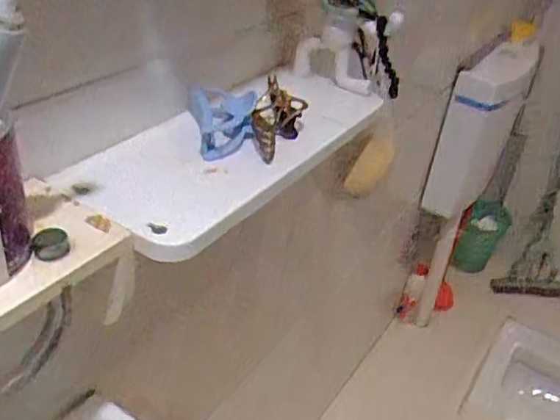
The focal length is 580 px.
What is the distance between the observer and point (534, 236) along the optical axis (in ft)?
6.608

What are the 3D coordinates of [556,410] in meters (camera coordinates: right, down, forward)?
(0.857, 0.620, 1.793)

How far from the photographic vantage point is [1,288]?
1.077 ft

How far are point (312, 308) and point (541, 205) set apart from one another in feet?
2.803

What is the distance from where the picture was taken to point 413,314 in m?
1.842

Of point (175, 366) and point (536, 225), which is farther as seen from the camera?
point (536, 225)

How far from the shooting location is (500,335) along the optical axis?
2011 millimetres

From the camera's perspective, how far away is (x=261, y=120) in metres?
0.518

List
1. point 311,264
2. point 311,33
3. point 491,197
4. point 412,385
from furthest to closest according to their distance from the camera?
point 412,385 > point 491,197 > point 311,264 > point 311,33

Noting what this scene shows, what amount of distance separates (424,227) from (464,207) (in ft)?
0.416

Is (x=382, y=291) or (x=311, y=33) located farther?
(x=382, y=291)

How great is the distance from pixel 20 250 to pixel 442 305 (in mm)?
1803

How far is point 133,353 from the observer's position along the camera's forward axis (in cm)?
127.1

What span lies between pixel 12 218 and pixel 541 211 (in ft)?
6.101

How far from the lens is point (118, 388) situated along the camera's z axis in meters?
1.323

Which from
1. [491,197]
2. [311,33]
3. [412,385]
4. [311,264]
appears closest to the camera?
[311,33]

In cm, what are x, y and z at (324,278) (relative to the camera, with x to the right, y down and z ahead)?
(12.4, 19.2, 161.5)

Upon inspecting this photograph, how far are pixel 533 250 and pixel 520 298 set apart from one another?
0.579 feet

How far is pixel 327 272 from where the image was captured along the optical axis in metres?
1.596

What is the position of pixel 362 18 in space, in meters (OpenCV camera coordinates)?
(0.078, -0.180, 0.544)

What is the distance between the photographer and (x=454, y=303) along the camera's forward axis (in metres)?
1.971

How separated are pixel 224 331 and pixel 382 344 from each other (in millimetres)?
588

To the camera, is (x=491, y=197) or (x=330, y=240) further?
(x=491, y=197)
